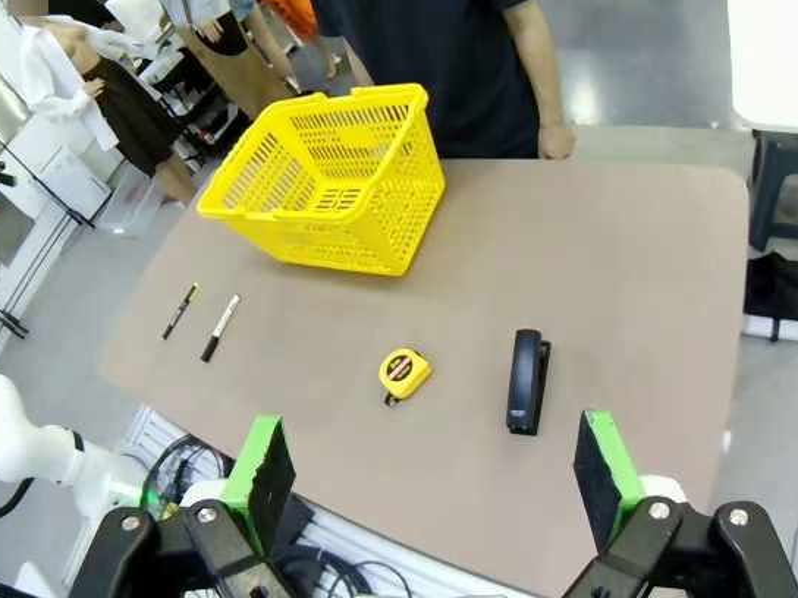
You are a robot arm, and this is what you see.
If the black stapler at <531, 352> were packed so it is in the same image column as the round yellow tape measure at <404, 370>, would that mean pushing it left? Answer: yes
Reading this photo right to left, which comes first, the round yellow tape measure at <404, 370> or the black stapler at <531, 352>? Answer: the black stapler
If the ratio of the length of the round yellow tape measure at <404, 370> to the length of the yellow basket at <332, 183> were reported as greater than 1, would that be an error? Answer: yes
